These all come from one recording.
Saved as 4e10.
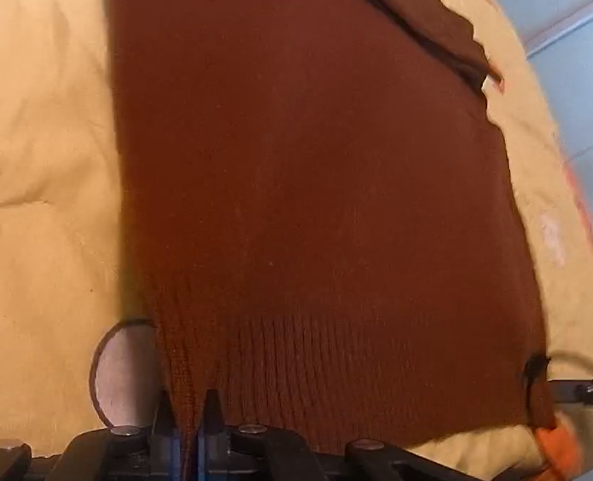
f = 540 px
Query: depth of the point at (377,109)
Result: 316 millimetres.
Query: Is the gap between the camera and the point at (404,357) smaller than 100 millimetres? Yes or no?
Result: No.
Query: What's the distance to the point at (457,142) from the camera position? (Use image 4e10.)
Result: 394 millimetres.
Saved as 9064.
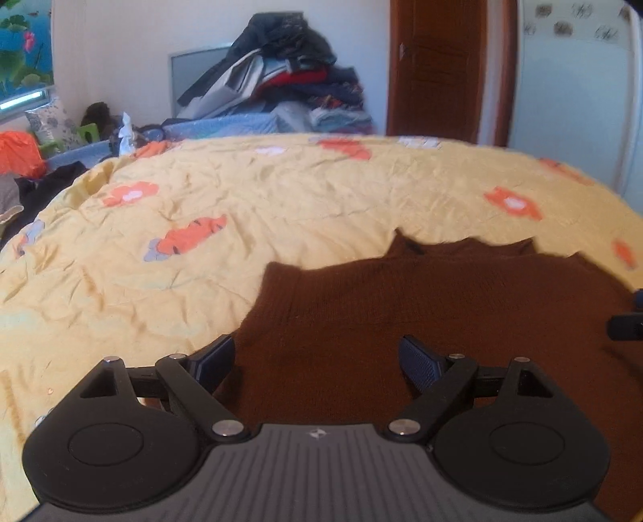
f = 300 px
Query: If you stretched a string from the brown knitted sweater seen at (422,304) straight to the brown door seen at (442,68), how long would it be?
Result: 2626 millimetres.
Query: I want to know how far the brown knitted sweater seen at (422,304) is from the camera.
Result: 194 millimetres.
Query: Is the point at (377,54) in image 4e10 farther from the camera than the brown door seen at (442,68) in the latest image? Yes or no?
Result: No.
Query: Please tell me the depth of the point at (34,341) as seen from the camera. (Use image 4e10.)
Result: 133 millimetres.
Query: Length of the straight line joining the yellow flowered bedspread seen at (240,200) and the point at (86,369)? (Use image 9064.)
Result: 258 millimetres.
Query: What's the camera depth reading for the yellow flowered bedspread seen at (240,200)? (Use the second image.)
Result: 352 millimetres.
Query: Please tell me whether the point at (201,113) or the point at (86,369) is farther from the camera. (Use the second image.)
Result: The point at (201,113).
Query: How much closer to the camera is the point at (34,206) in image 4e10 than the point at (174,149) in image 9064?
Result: 443 millimetres.
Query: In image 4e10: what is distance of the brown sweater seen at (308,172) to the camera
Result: 242 millimetres.
